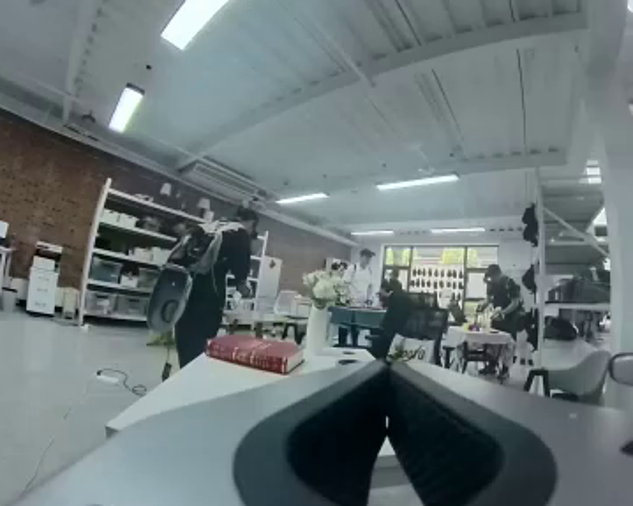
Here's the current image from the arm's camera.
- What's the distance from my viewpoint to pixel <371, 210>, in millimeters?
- The depth is 4729 mm.
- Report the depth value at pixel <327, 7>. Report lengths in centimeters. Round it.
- I'd estimate 150 cm.
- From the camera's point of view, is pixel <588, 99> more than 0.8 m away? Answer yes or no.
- Yes.
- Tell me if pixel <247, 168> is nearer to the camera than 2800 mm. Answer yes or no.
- No.
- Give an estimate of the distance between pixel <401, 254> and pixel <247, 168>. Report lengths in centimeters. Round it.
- Straight line: 320 cm.
